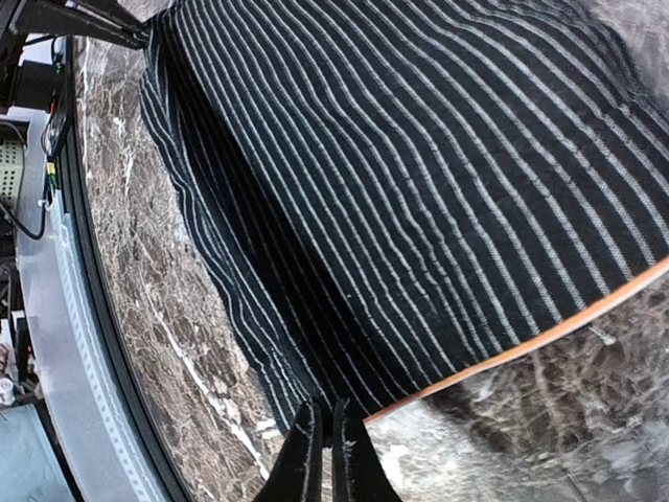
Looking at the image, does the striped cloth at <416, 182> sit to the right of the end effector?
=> yes
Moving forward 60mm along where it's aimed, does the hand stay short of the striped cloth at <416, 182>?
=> no
